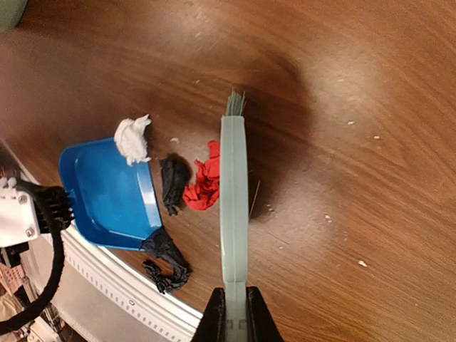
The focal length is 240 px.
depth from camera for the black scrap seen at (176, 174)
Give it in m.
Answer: Estimated at 0.200m.
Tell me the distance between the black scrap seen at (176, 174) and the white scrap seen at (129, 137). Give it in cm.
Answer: The distance is about 5.4cm.
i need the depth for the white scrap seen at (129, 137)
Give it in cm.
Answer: Somewhere near 19.8cm.
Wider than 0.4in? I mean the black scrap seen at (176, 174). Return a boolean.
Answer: True
